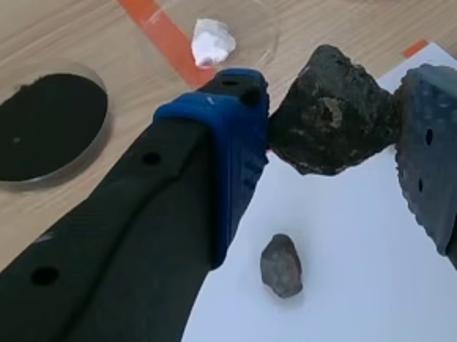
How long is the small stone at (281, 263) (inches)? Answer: 1.2
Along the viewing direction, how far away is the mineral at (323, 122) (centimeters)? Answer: 13.8
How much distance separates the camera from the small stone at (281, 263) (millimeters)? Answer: 287
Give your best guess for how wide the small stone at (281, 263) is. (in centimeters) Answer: 1.9
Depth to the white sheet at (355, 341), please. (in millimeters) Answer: 281
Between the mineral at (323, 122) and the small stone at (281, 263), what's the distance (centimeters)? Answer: 16.5
